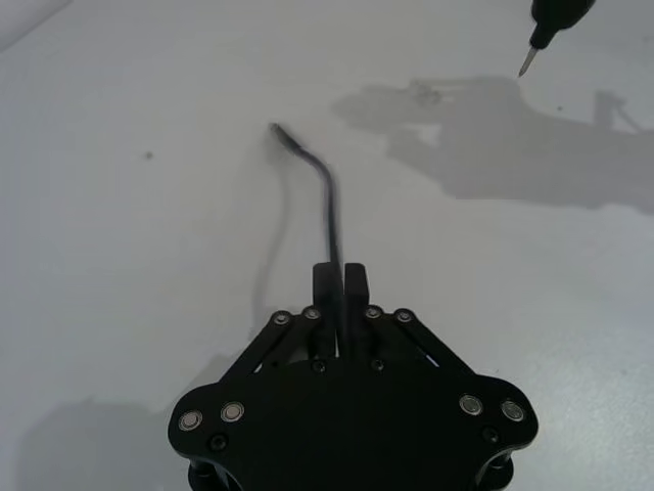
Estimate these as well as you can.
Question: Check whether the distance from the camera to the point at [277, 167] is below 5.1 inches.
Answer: no

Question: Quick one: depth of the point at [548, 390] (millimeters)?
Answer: 172

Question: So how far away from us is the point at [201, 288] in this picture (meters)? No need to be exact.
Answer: 0.20

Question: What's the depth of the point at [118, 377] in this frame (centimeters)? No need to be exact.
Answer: 18

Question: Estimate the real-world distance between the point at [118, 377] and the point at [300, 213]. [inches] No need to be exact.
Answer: 5

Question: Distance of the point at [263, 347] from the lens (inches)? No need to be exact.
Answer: 5

